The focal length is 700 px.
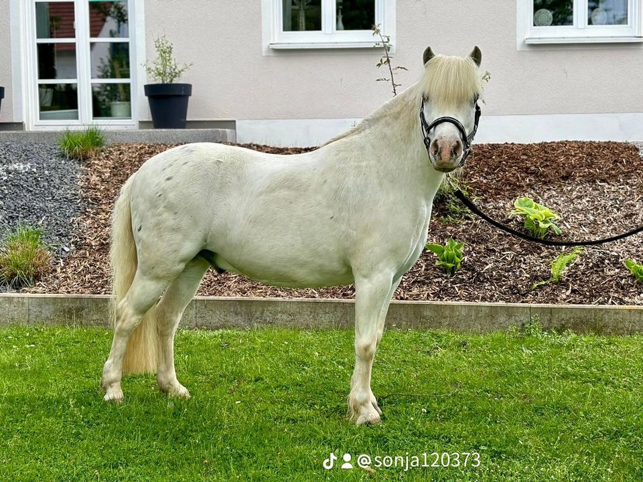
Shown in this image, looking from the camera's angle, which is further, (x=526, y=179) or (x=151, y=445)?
(x=526, y=179)

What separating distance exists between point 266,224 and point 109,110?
846 centimetres

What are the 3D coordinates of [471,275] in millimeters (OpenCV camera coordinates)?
(1424, 328, 6676)

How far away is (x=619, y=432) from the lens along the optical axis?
3.95 m

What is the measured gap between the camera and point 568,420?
4141 millimetres

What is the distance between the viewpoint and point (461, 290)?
6469 mm

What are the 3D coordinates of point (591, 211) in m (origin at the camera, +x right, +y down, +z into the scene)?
(2.98, -0.32, 7.75)

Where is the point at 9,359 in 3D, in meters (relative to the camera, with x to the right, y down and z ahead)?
(-2.31, 0.88, 5.21)

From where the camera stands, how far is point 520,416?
4.21 m

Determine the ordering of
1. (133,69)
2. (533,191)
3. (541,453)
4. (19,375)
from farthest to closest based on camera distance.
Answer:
(133,69) > (533,191) > (19,375) > (541,453)

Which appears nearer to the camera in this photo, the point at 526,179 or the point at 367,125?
the point at 367,125

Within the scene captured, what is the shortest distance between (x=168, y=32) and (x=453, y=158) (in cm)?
850

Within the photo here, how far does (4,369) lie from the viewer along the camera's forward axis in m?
5.02

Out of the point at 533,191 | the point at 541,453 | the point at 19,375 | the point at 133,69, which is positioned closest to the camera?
the point at 541,453

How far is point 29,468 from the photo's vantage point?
3.44 metres

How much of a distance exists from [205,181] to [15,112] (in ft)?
27.3

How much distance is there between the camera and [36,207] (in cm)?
794

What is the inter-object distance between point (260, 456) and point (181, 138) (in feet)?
23.7

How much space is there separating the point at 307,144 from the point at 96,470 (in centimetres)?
793

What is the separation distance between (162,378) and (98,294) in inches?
91.8

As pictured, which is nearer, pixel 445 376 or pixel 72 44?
pixel 445 376

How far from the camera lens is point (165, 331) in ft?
14.6

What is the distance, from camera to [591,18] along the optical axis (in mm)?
10922
